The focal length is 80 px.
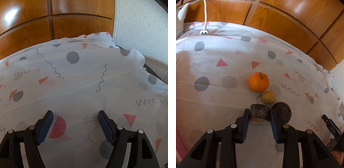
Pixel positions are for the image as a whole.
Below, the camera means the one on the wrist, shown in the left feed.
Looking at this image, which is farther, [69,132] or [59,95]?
[59,95]

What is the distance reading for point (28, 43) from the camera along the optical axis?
0.924ft

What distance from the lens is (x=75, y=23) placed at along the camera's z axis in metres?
0.321

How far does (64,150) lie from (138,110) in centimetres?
14.5

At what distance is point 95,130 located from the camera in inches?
3.88

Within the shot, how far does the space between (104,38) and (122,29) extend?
0.211 m

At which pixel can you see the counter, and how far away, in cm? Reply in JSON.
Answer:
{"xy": [77, 90], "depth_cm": 14.9}

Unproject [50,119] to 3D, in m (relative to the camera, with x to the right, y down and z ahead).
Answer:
(-0.045, 0.048, 0.091)

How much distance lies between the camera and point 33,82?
161mm

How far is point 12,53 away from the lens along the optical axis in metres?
0.258

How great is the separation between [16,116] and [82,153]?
12.9 centimetres

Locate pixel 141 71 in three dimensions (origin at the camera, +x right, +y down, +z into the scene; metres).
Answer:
(0.156, -0.035, 0.171)

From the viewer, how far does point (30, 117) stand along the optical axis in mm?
101

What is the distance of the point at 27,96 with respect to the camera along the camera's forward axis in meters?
0.131

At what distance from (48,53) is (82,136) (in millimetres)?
256

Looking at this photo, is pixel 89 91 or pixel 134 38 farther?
pixel 134 38

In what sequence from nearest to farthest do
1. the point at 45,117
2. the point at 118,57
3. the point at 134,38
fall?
1. the point at 45,117
2. the point at 118,57
3. the point at 134,38

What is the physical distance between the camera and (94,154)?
0.237 feet
